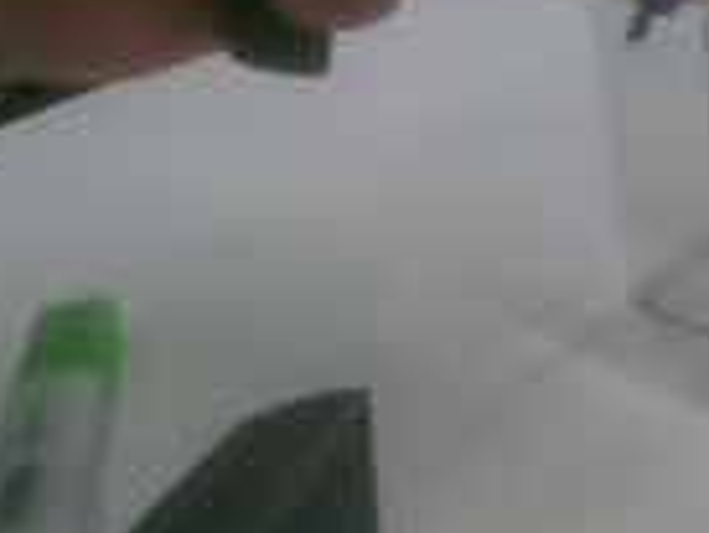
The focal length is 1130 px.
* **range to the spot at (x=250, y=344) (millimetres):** 363
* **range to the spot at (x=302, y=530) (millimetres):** 81
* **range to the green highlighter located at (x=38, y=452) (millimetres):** 314
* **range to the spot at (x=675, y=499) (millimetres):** 259
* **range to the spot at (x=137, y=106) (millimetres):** 553
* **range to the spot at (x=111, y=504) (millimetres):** 314
